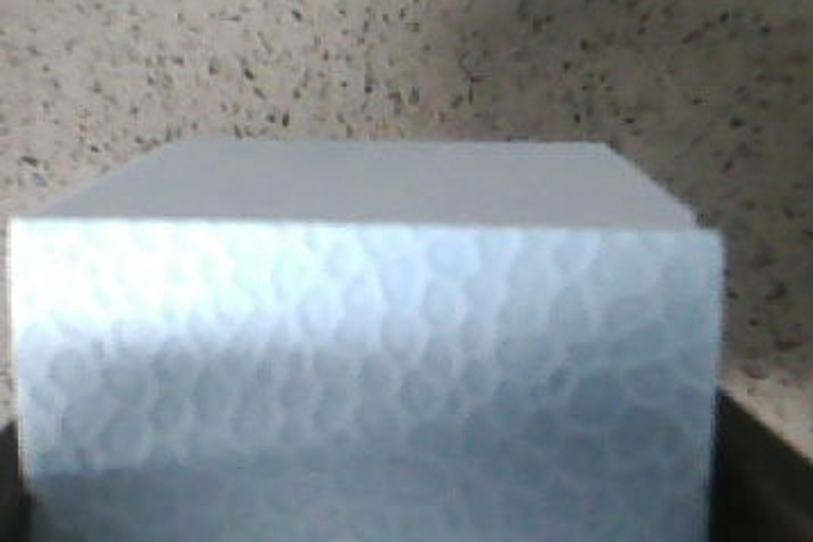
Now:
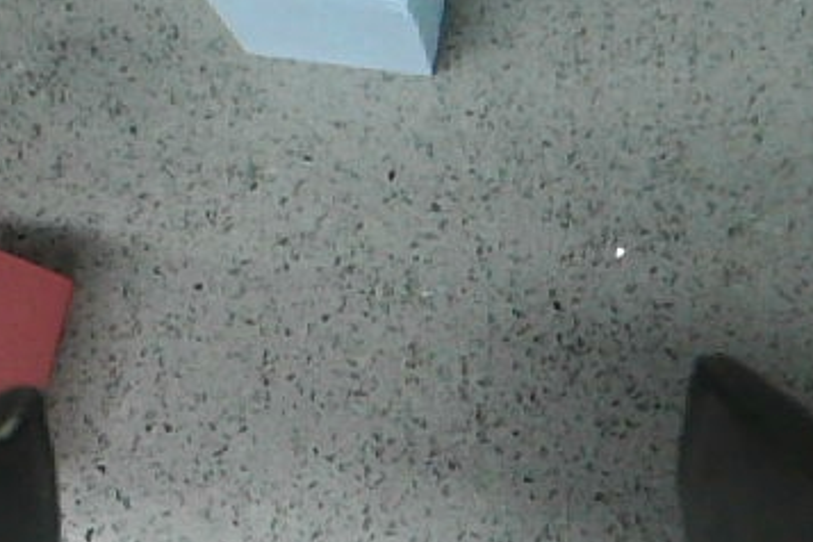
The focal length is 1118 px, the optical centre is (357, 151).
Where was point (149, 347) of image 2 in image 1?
out of view
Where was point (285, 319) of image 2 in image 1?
out of view
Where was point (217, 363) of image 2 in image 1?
out of view
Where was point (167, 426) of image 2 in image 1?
out of view
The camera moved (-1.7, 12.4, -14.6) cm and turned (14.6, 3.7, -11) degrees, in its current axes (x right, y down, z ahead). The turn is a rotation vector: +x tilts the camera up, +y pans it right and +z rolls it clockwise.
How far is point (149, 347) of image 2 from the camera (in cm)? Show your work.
Match in image 1: out of view, so can't triangulate
Depth: about 33.0 cm
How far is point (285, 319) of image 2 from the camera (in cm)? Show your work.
Match in image 1: out of view, so can't triangulate
Depth: about 32.6 cm
